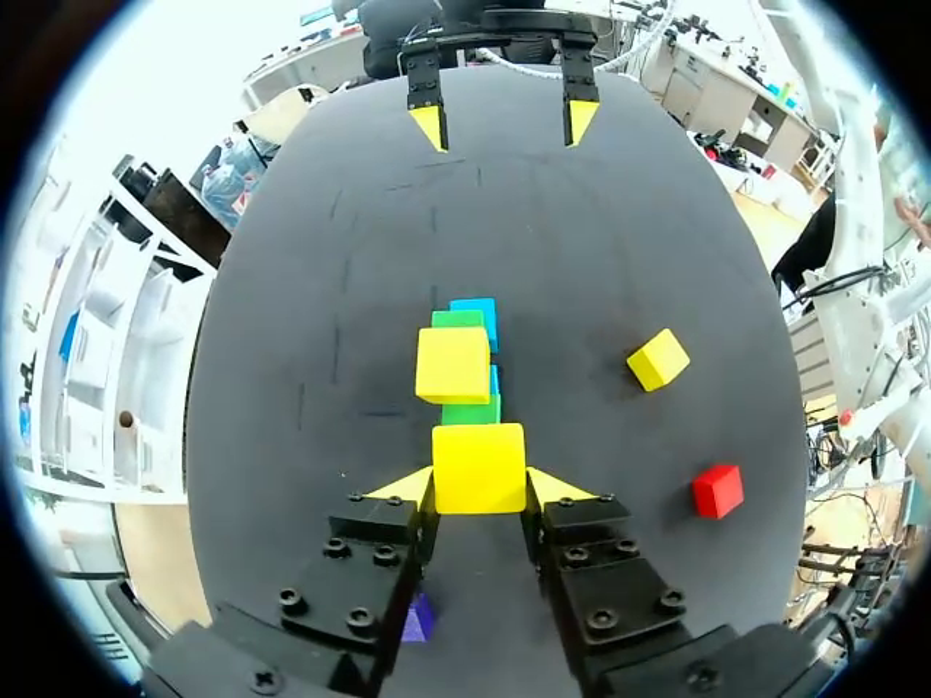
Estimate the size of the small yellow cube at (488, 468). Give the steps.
Real span ~ 3.5 cm
Endpoints: (432, 468), (527, 468)
Apparent span = 527 - 432 = 95 px
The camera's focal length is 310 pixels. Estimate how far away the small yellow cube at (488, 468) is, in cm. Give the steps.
Depth = focal length * real span / apparent span = 310 * 3.5 / 95 = 11.4 cm
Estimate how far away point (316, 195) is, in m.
0.300
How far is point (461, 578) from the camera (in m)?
0.175
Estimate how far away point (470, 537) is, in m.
0.185
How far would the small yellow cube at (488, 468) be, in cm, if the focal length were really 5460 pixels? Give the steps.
Depth = focal length * real span / apparent span = 5460 * 3.5 / 95 = 201.2 cm
